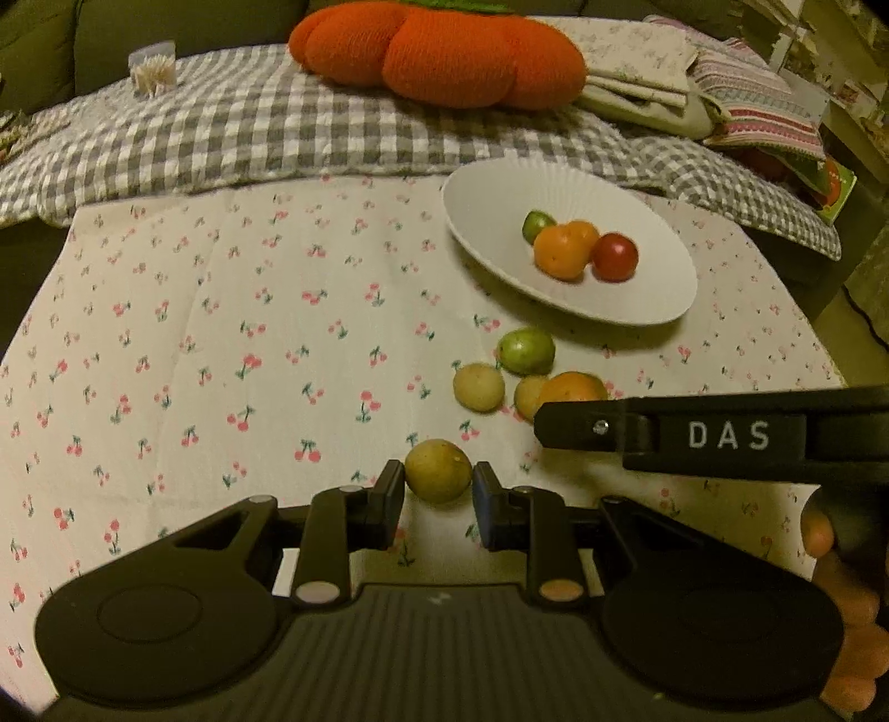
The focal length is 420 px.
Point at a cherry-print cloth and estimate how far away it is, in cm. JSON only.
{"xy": [208, 352], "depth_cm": 22.9}
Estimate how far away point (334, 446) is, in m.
0.207
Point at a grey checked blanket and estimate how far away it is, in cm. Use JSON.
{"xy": [245, 116], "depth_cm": 31.9}
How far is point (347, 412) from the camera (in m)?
0.220
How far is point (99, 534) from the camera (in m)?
0.151
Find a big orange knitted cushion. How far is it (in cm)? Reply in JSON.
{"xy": [449, 59], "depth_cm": 30.4}
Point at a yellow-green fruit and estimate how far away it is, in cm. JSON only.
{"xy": [436, 467], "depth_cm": 14.8}
